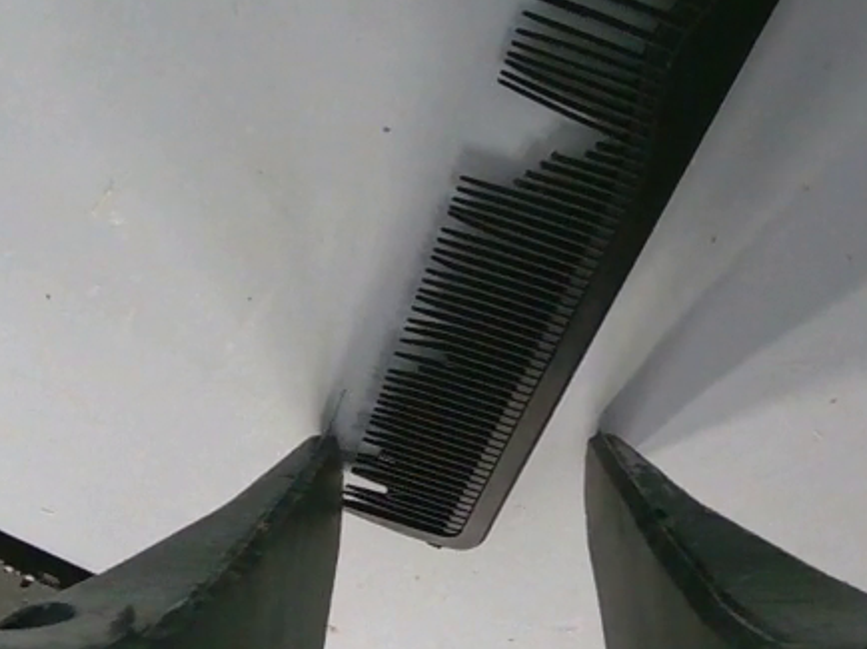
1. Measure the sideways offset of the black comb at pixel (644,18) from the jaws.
Right by 2.2 centimeters.
